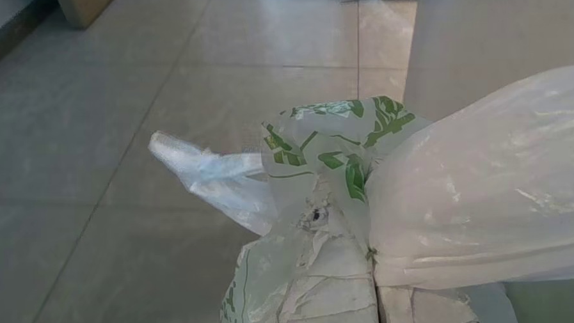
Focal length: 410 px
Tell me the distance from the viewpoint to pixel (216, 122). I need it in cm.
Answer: 119.9 cm
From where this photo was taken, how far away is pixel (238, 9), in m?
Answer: 1.708 m
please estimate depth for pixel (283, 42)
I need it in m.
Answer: 1.506 m
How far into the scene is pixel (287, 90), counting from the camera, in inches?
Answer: 50.8 in
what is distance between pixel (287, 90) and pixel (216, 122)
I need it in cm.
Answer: 24.4 cm
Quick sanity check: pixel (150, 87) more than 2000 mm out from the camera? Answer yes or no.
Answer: No
